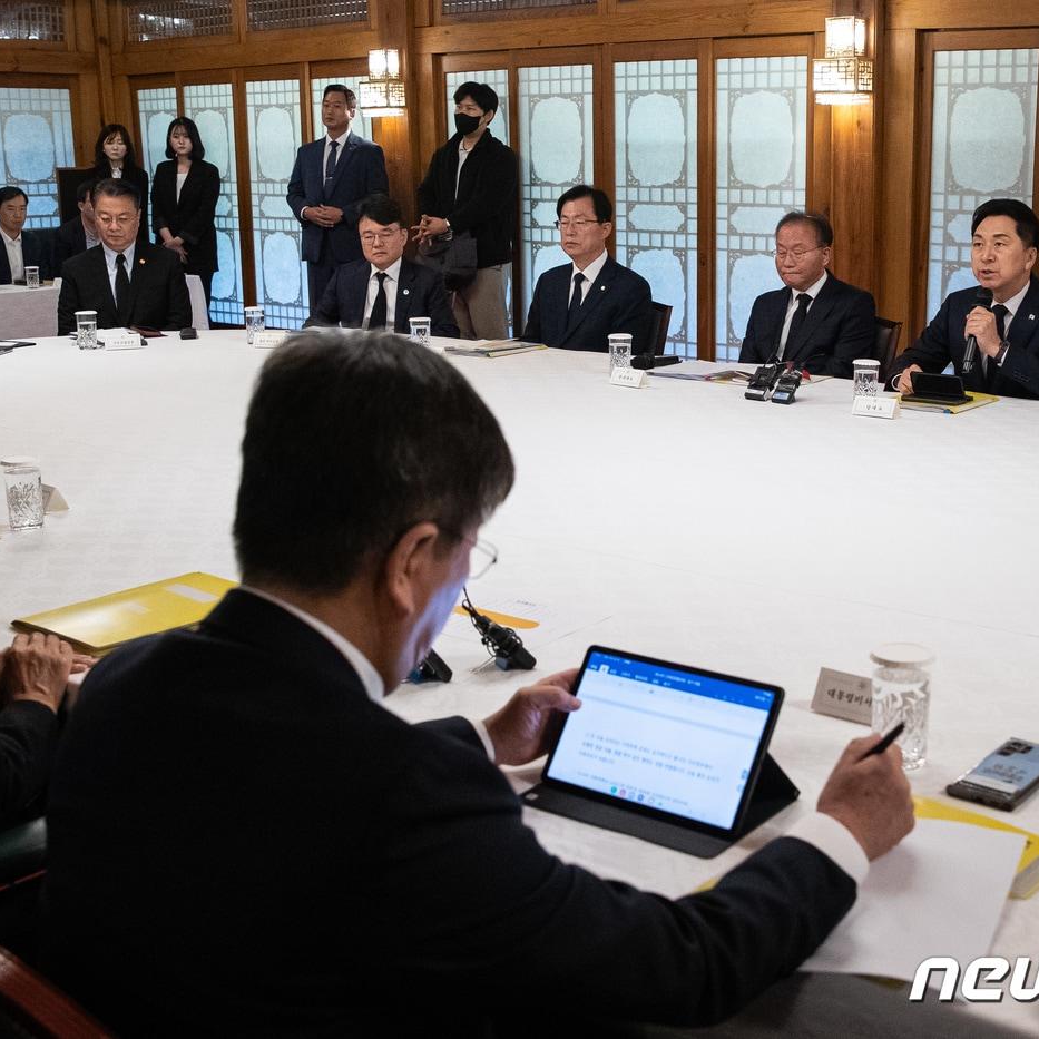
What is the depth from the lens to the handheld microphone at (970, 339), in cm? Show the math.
Opposite edges: (985, 288), (964, 372)
Real size parallel to the image plane: about 25.7 cm
Size in the image = sqrt((985 - 964)^2 + (372 - 288)^2) = 87 px
Focal length: about 1470 px
Distance = focal length * real size / size in the image = 1470 * 25.7 / 87 = 434.2 cm
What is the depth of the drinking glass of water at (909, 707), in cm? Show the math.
Opposite edges: (909, 644), (909, 770)
Real size parallel to the image plane: about 14.7 cm
Size in the image = 770 - 644 = 126 px
Distance = focal length * real size / size in the image = 1470 * 14.7 / 126 = 171.5 cm
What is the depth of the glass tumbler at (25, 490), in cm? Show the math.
Opposite edges: (19, 458), (29, 529)
Real size parallel to the image plane: about 14.0 cm
Size in the image = sqrt((29 - 19)^2 + (529 - 458)^2) = 72 px
Distance = focal length * real size / size in the image = 1470 * 14.0 / 72 = 285.8 cm
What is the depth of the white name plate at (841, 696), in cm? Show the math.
Opposite edges: (814, 689), (872, 703)
Real size parallel to the image plane: about 7.5 cm
Size in the image = sqrt((872 - 814)^2 + (703 - 689)^2) = 60 px
Distance = focal length * real size / size in the image = 1470 * 7.5 / 60 = 183.8 cm
